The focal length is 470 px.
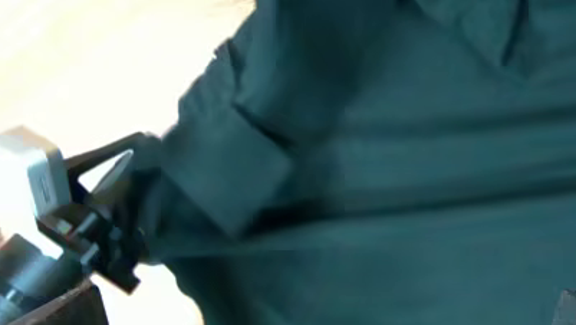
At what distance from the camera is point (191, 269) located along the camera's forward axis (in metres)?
0.388

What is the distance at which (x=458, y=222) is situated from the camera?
261 mm

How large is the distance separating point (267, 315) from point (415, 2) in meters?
0.239

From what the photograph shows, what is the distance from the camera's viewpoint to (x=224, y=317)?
0.371m

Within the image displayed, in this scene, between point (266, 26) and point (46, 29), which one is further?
point (46, 29)

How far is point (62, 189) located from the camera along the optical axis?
11.64 inches

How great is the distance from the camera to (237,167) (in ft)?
1.004

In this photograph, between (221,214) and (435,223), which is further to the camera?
(221,214)

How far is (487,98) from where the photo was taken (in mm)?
250

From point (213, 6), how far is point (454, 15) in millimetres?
203

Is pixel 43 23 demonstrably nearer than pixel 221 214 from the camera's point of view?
No

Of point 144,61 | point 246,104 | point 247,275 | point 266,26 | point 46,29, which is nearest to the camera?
point 266,26

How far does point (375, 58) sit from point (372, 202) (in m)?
0.092

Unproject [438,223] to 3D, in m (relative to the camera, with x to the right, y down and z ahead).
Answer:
(0.089, 0.036, 0.269)

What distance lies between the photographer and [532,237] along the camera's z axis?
23.8cm

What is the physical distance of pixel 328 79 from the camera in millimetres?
293

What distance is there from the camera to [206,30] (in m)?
0.382

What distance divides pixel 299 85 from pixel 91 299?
0.212 meters

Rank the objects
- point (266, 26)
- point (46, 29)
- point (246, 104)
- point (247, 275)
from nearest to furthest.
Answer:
point (266, 26)
point (246, 104)
point (247, 275)
point (46, 29)

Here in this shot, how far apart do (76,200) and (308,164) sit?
0.155 m

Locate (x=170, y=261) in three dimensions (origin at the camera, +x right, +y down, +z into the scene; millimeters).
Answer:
(-92, 78, 388)

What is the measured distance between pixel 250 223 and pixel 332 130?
0.098 m

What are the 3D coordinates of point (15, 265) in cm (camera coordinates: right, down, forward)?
(-16.1, 6.1, 29.9)
